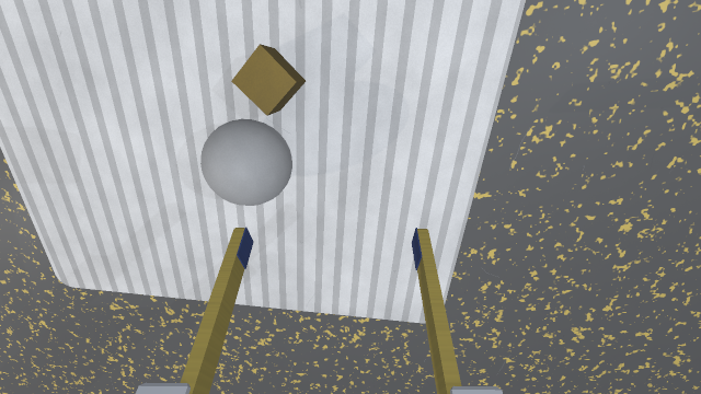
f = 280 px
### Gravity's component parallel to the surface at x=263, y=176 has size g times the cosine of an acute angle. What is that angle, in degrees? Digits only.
51

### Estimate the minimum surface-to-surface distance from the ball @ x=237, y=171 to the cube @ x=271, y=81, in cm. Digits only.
0.6

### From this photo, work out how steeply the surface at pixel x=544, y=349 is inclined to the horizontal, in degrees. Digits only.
0

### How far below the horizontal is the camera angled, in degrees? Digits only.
66

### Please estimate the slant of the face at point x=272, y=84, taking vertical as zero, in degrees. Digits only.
90

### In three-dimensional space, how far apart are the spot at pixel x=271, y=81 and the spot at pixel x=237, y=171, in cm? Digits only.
5.7

